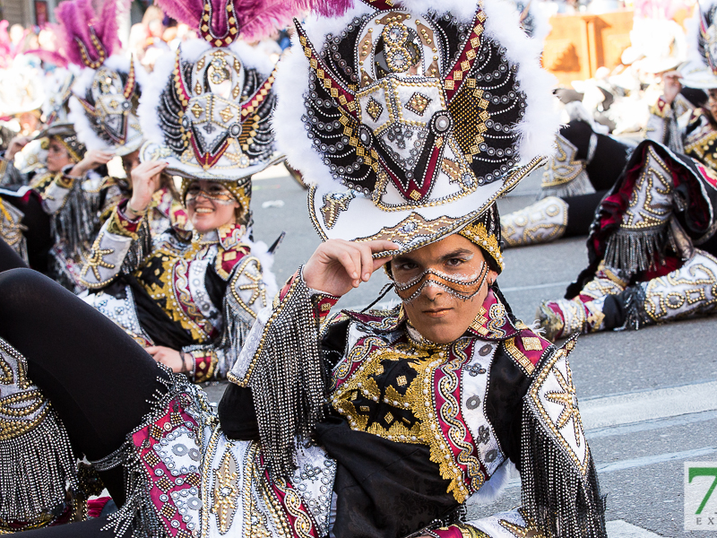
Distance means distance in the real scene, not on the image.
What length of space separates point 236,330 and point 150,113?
47.5 inches

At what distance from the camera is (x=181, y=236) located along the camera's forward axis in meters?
4.77

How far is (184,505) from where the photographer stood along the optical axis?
2366 mm

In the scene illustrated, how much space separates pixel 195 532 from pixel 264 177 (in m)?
12.2

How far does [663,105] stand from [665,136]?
13.4 inches

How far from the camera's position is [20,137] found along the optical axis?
7.73 m

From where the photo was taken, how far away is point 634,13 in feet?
36.8

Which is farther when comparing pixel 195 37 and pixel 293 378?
pixel 195 37

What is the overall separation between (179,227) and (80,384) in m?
2.34

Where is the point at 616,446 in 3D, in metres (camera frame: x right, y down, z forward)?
(0.99, 0.68, 3.58)

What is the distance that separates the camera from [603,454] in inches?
139

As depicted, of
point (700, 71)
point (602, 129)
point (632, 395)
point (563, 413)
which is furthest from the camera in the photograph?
point (602, 129)

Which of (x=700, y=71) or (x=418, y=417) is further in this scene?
(x=700, y=71)

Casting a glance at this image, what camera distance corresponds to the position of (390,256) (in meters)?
2.31

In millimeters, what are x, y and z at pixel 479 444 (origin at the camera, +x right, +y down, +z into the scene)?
(318, 460, 2446)

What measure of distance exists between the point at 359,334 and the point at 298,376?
32cm

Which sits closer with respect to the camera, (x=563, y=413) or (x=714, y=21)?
(x=563, y=413)

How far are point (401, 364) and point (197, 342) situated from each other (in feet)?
7.84

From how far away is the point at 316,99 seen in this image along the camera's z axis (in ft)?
8.47

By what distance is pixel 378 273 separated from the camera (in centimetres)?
746

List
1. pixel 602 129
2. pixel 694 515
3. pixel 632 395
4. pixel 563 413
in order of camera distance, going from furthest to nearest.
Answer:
1. pixel 602 129
2. pixel 632 395
3. pixel 694 515
4. pixel 563 413

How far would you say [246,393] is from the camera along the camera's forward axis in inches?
97.0

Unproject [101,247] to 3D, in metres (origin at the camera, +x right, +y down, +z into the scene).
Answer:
(-1.26, -0.11, 4.56)
